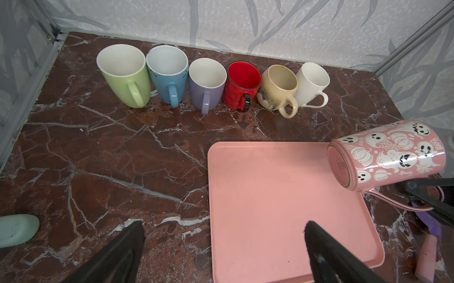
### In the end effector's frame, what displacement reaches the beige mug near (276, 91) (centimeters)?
12.5 right, 1.2 up, 33.7 forward

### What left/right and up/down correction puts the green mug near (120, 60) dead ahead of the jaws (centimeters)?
21.8 left, 7.9 up

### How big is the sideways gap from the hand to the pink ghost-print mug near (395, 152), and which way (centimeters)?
24.6 right

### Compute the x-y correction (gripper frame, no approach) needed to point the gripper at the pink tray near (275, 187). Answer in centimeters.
11.3 right, 16.7 down

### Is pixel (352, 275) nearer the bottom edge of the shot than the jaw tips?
Yes

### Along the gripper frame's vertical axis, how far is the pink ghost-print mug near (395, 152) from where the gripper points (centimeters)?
3.1 down

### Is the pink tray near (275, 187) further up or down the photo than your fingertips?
Up

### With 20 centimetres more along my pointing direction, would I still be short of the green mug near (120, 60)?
Yes

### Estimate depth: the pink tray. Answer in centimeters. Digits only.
36.7

